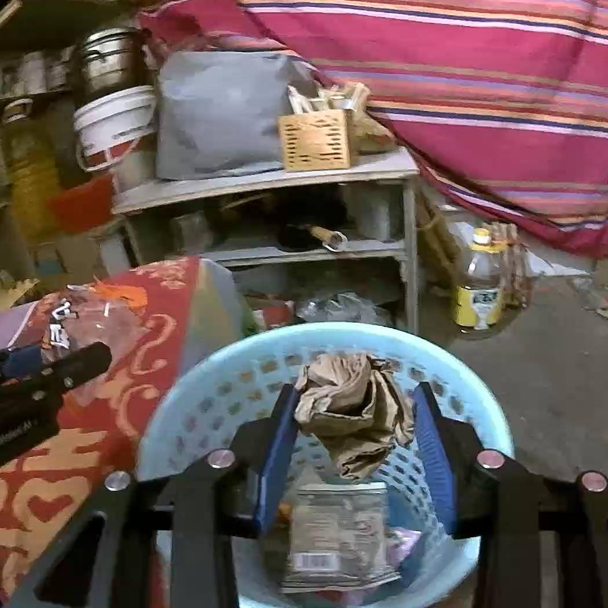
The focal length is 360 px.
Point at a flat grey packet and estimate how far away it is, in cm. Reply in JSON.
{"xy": [337, 532], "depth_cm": 27.8}
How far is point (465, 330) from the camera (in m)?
1.11
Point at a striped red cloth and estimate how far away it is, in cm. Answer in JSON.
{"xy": [468, 63], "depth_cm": 85.9}
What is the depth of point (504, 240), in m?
0.99
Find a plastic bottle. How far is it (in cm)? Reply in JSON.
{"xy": [479, 288], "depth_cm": 100.4}
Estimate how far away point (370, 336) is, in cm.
31.4
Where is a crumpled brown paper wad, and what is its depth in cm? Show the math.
Position in the image: (353, 411)
Edge pixels: (315, 438), (392, 376)
Apparent span = sqrt((392 - 315)^2 + (438 - 376)^2) = 99 px
True span ≈ 3.8 cm
Distance from the camera = focal length * true span / apparent span = 360 * 3.8 / 99 = 13.8 cm
